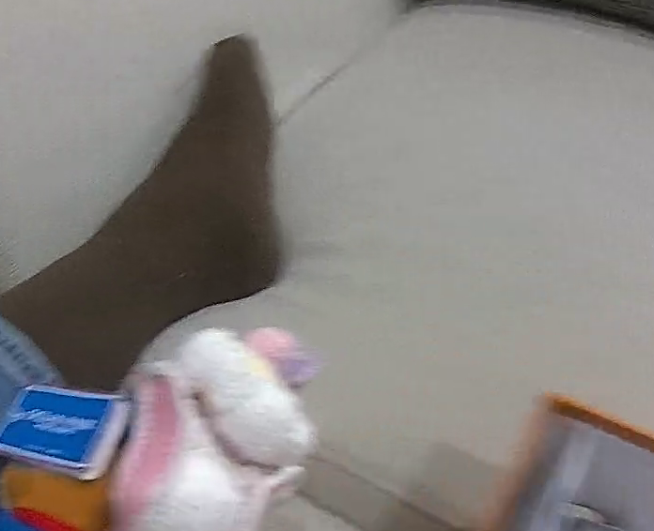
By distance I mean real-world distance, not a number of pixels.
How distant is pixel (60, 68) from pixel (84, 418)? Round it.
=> Around 25 centimetres.
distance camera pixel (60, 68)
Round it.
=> It's about 42 centimetres away.
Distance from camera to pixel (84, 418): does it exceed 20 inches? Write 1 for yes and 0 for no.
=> 0
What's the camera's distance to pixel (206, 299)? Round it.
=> Estimated at 43 centimetres.
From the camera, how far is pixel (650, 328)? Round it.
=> Depth: 39 centimetres.
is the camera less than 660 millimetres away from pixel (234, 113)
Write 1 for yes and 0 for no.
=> 1
